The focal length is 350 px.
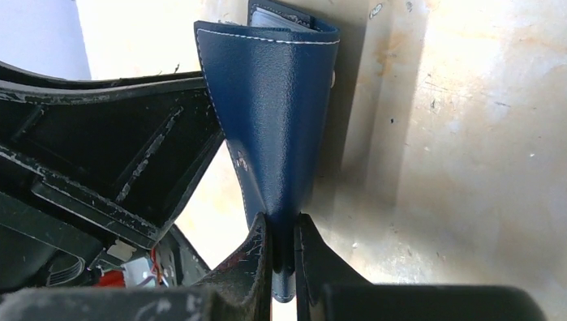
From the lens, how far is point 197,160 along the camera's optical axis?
16.0cm

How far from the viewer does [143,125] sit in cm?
14.6

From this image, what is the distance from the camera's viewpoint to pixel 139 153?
147 millimetres

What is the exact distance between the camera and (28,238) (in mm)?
137

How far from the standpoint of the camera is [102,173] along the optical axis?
5.48 inches

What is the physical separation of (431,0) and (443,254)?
0.259 ft

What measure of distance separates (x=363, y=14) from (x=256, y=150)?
0.059m

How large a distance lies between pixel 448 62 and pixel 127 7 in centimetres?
32.8

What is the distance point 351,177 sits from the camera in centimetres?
14.2

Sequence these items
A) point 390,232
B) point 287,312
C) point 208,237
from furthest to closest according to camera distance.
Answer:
point 208,237
point 287,312
point 390,232

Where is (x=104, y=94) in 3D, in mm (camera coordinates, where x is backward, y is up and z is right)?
(-133, 24, -66)

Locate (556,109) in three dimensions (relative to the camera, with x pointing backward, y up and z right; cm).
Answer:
(-8.0, 1.2, 6.5)

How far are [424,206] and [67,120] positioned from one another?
0.129 metres

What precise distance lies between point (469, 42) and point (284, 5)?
0.082 meters

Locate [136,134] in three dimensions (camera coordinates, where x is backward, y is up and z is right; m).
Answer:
(-0.145, 0.010, -0.059)

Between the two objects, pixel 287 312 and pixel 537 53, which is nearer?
pixel 537 53

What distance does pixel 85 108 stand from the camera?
0.430 feet

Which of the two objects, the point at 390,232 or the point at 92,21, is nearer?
the point at 390,232

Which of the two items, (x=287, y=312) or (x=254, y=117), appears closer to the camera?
(x=254, y=117)

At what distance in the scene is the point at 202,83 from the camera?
6.12 inches

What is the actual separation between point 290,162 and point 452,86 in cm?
5.4

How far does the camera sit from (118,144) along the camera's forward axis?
0.461 ft

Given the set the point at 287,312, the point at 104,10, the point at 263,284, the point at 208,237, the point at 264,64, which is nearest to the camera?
the point at 263,284
